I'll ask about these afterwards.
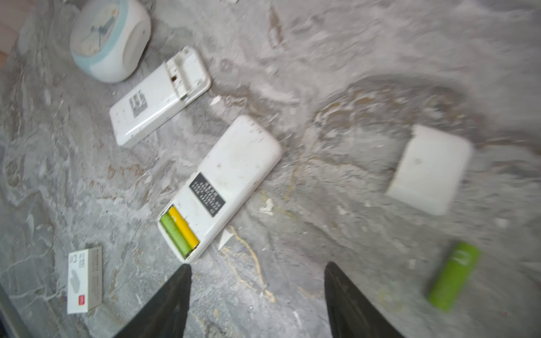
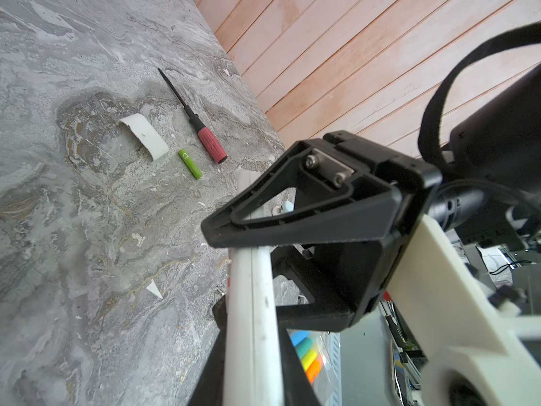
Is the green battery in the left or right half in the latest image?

left

